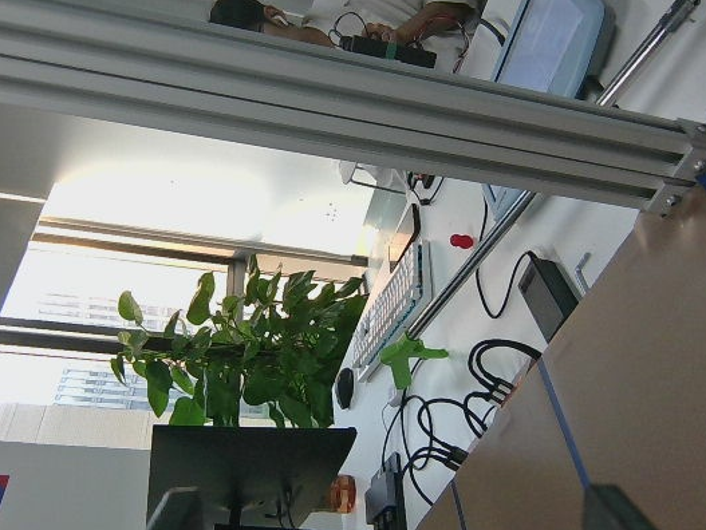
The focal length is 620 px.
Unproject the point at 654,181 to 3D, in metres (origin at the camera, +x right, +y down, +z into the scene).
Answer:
(0.212, -0.059, 0.442)

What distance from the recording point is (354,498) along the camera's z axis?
1.428 metres

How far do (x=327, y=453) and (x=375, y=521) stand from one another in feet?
0.855

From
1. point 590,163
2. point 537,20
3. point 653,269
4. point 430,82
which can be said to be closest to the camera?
point 430,82

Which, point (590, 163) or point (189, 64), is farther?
point (590, 163)

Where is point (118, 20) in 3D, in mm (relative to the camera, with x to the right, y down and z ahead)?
(-128, -134, 340)

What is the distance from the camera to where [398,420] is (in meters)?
1.213

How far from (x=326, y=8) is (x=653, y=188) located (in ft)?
3.810

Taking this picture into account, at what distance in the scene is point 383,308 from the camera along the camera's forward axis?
1.292 metres

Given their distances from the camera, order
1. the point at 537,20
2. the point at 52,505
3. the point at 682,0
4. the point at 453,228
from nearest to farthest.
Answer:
the point at 682,0, the point at 537,20, the point at 453,228, the point at 52,505

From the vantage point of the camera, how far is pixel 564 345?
1.903 feet

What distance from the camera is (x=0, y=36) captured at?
1.101ft

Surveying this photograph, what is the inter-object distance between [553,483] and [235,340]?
2.655 metres

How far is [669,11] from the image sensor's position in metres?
0.574

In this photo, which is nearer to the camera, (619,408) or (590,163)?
(590,163)

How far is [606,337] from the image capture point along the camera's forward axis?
20.64 inches

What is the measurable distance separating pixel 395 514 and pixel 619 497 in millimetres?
1049

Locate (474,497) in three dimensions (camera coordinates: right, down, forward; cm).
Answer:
(14.0, 26.7, 71.2)

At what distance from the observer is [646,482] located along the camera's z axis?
0.460 metres

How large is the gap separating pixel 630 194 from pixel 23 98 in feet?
1.320

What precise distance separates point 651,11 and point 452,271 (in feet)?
1.659

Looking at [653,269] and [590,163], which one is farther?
[653,269]

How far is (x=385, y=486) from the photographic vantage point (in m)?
1.144
